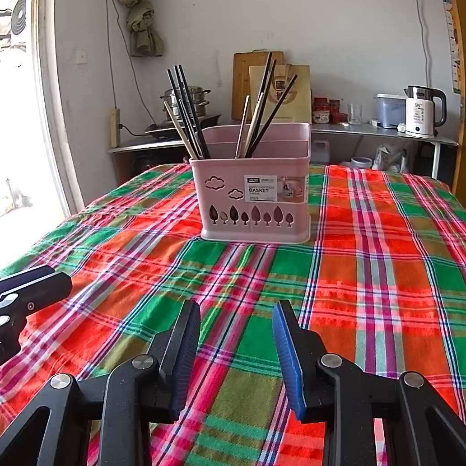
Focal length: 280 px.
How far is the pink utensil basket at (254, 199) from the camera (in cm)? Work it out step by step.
Real span ≈ 13.8 cm
Edges: (195, 183), (307, 183)
Span in the image = 307 - 195 = 112 px
Depth = focal length · real span / span in the image = 280 · 13.8 / 112 = 34.5 cm
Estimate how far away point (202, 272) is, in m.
0.310
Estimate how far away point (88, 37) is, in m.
1.084
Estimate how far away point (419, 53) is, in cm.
107.8
